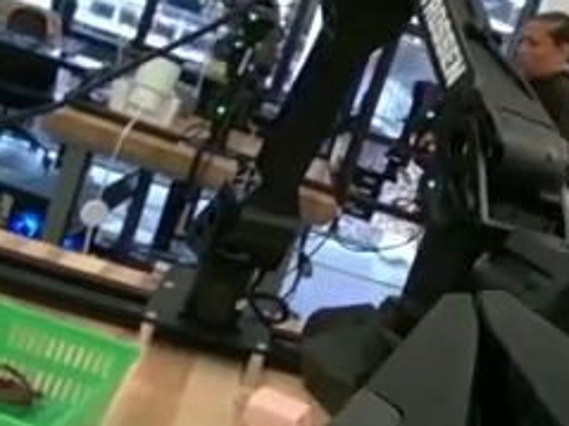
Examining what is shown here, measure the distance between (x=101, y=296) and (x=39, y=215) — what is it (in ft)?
7.150

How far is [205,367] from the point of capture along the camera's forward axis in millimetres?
753

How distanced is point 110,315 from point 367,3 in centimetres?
39.5

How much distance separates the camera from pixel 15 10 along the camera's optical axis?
13.371 feet

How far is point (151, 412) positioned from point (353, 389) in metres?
0.246

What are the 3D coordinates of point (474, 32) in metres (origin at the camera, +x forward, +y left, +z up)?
(0.533, -0.136, 0.129)

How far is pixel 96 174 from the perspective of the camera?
2487 millimetres

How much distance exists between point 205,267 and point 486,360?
2.312ft

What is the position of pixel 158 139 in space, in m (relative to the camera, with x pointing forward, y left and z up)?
(2.314, 0.353, 0.215)

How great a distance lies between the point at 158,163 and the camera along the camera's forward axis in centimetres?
229.2

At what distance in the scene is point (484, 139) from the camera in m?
0.452

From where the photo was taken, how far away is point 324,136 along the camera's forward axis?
0.706 metres

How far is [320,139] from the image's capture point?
710 mm

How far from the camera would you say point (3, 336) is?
59.5 cm

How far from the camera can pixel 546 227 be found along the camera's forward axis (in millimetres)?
463

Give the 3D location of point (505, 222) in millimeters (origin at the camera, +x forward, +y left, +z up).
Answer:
(441, -131, -6)

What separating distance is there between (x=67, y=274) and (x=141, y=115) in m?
1.652
